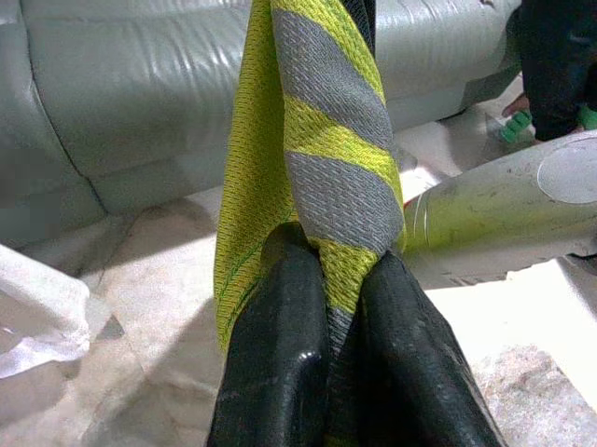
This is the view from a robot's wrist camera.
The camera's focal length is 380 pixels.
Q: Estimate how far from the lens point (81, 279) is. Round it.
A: 80cm
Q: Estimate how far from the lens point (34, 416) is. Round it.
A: 65cm
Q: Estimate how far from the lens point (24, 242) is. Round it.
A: 76cm
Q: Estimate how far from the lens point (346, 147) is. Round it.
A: 8cm
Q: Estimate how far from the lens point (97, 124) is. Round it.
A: 57cm
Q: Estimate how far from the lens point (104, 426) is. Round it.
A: 66cm
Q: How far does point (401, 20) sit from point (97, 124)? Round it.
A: 62cm
